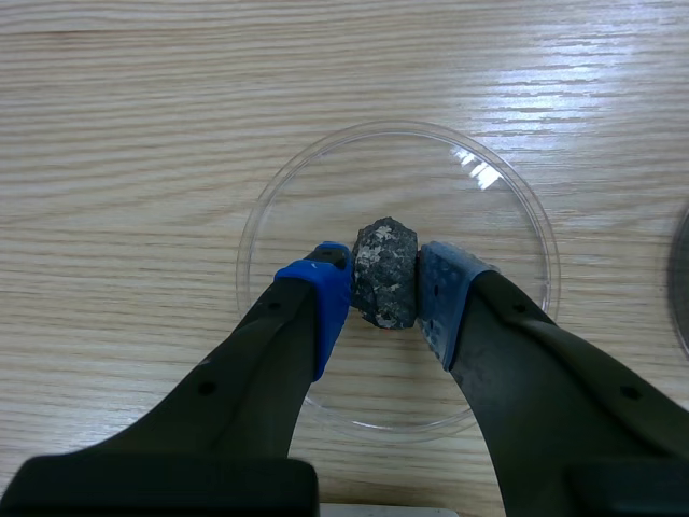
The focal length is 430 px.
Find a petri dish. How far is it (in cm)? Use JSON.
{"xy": [422, 175], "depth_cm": 12.9}
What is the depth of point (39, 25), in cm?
14.3
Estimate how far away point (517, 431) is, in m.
0.093
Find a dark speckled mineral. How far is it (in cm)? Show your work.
Position in the image: (383, 298)
Edges: (355, 272), (415, 273)
Size in pixels = √((415 - 355)² + (273 - 272)²) = 60 px
True size ≈ 1.9 cm
Distance = focal length · true size / size in pixels = 430 · 1.9 / 60 = 13.6 cm
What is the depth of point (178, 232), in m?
0.137
